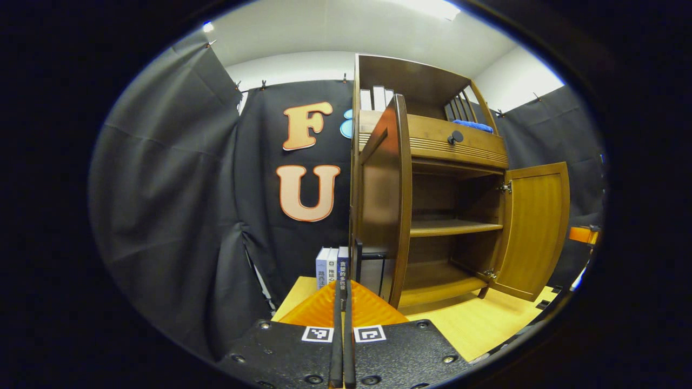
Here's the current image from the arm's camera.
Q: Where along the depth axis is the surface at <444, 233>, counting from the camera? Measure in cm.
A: Approximately 43.4 cm.
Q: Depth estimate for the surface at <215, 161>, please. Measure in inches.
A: About 26.4 in from the camera.
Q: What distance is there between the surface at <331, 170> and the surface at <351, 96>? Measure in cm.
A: Approximately 52.5 cm.
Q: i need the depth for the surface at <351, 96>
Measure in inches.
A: About 33.3 in from the camera.
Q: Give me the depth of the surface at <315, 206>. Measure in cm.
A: Depth: 84.1 cm.
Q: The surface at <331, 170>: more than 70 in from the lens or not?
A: No.
